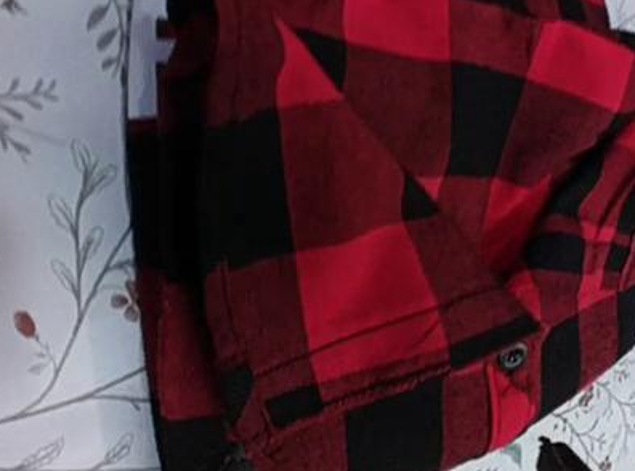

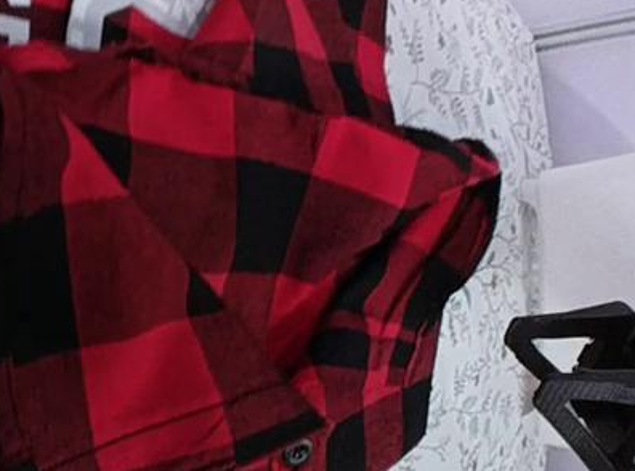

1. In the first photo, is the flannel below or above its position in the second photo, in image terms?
above
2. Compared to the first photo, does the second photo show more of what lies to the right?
yes
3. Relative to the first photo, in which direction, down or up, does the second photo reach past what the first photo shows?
up
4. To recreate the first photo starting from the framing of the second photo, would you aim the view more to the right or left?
left
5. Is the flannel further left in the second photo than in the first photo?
yes
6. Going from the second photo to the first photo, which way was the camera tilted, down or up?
down
